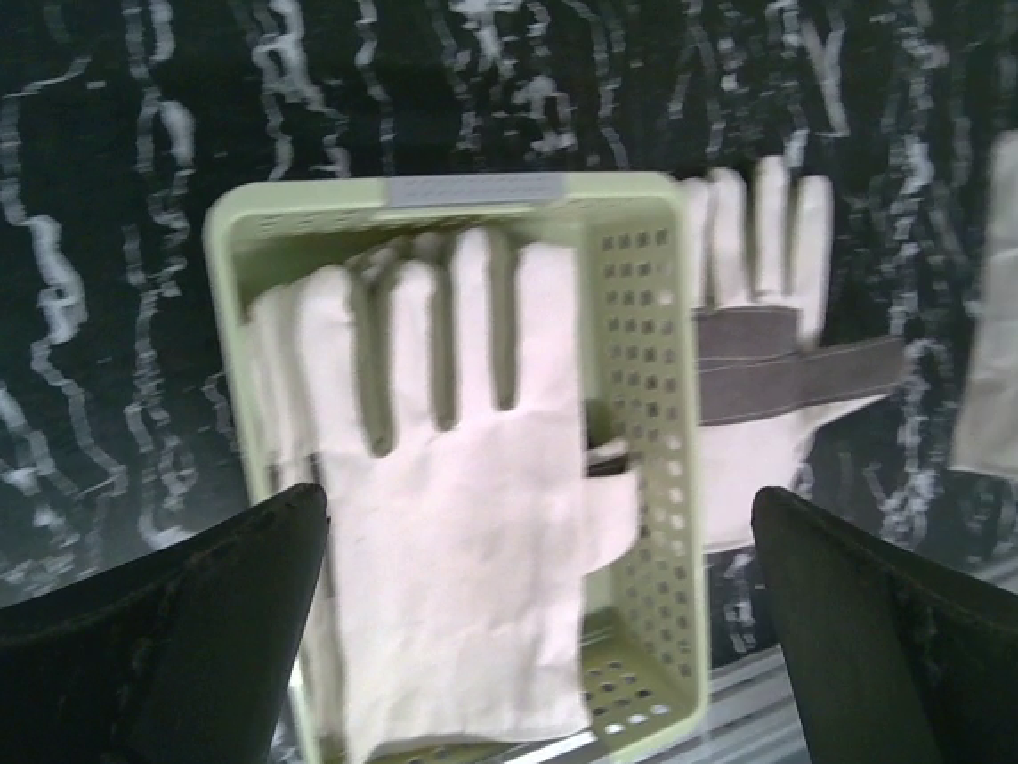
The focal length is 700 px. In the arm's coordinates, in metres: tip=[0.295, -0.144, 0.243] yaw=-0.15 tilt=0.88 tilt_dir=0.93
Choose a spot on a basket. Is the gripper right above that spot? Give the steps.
Basket: pixel (666, 442)
Spot straight below the gripper: (339, 409)
Gap right in the picture ~ 0.165 m
Gap up in the picture ~ -0.025 m
Picture right, in the arm's axes = (cos(yaw), sin(yaw)) = (cos(-0.15), sin(-0.15)) = (0.989, -0.149)
Picture up, in the arm's axes = (-sin(yaw), cos(yaw)) = (0.149, 0.989)
Move = gap right * picture right + gap up * picture up = 0.165 * (0.989, -0.149) + (-0.025) * (0.149, 0.989) = (0.159, -0.049) m
Target = tip + move = (0.295, -0.144) + (0.159, -0.049) = (0.454, -0.193) m
Length of the move = sqrt(0.159**2 + (-0.049)**2) = 0.166 m
Lined up (within 0.02 m)? 0.166 >= 0.02, so no
